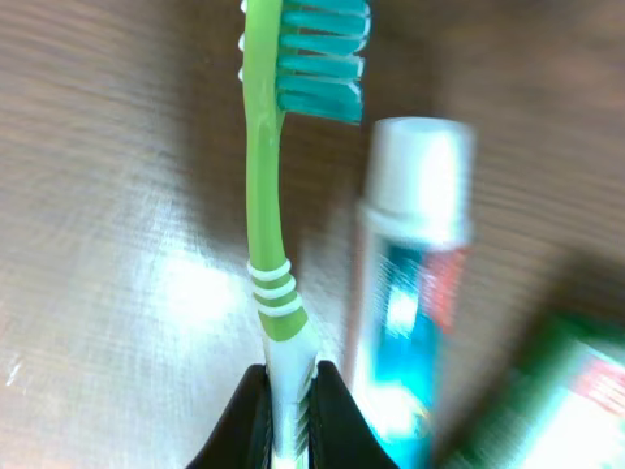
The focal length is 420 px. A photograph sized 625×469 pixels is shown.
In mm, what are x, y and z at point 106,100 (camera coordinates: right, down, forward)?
(-50, -32, 98)

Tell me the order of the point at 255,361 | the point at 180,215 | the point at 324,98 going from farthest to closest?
the point at 255,361, the point at 180,215, the point at 324,98

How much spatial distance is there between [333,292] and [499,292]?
0.048 metres

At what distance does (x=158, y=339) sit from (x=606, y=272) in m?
0.132

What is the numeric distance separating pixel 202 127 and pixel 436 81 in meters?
0.057

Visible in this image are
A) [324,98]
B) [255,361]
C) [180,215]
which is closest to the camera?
[324,98]

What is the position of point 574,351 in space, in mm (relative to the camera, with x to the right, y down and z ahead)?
(67, 30, 113)

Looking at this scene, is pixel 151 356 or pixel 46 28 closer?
pixel 46 28

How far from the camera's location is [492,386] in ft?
0.462

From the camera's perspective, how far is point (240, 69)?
0.318ft

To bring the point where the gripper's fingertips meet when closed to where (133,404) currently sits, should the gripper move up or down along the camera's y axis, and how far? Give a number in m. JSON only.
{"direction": "down", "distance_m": 0.023}

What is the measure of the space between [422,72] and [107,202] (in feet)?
0.279

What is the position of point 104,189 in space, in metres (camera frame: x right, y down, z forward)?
(-0.054, -0.012, 0.106)

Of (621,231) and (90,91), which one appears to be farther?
(621,231)

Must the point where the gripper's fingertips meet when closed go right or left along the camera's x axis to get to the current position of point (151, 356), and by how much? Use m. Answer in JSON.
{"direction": "left", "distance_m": 0.042}

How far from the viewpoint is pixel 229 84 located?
0.322 ft

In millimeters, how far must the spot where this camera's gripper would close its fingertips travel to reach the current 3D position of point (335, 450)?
38

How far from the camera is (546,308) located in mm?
129

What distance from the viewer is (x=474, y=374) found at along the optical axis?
13.9 centimetres

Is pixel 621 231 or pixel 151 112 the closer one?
pixel 151 112

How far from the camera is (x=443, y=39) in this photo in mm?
98

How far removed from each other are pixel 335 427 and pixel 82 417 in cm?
11.5

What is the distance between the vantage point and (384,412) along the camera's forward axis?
0.359 ft

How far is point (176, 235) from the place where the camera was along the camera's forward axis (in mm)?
113

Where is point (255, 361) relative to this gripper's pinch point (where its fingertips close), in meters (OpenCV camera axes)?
(-0.009, 0.006, 0.037)

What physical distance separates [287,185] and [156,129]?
3.5 centimetres

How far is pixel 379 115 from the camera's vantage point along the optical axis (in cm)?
10.4
